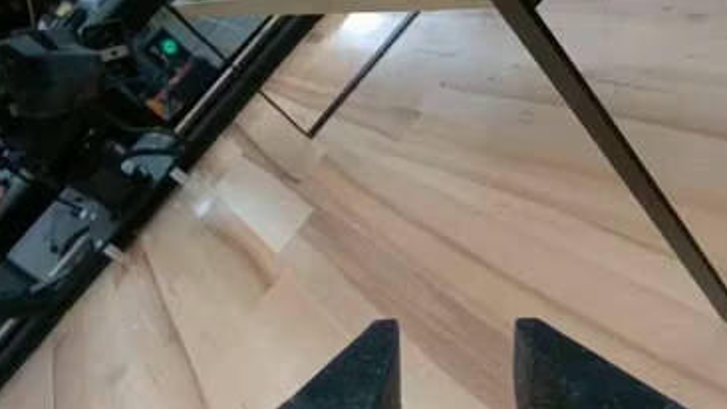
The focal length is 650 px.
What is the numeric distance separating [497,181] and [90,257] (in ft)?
1.766

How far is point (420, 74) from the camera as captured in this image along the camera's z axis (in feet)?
1.599

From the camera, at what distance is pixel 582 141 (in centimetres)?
31.3

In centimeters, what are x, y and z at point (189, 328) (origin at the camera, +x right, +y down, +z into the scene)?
(-12.8, 9.2, 48.3)

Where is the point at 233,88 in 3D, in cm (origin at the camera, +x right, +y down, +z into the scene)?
(-14.8, -13.3, 75.7)

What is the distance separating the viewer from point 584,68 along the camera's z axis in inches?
13.78

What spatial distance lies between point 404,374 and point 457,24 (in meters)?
0.301

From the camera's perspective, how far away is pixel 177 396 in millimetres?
433

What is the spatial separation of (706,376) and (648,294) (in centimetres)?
4.0

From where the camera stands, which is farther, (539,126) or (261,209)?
(261,209)

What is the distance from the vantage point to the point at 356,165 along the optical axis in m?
0.465

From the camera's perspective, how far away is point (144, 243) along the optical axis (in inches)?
27.02

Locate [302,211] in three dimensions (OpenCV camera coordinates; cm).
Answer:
(-4.3, 0.5, 47.7)

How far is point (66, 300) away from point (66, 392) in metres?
0.174

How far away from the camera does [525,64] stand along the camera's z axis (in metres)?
0.394

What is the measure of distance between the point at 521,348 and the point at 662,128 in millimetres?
221

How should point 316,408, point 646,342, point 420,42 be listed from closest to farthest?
point 316,408, point 646,342, point 420,42

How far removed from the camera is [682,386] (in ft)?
0.662

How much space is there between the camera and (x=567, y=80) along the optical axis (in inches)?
5.89

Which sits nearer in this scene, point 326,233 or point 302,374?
point 302,374

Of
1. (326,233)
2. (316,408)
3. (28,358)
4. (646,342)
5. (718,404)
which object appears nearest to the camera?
(316,408)

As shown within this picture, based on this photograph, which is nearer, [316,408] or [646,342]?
[316,408]

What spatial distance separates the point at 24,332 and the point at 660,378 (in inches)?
27.30
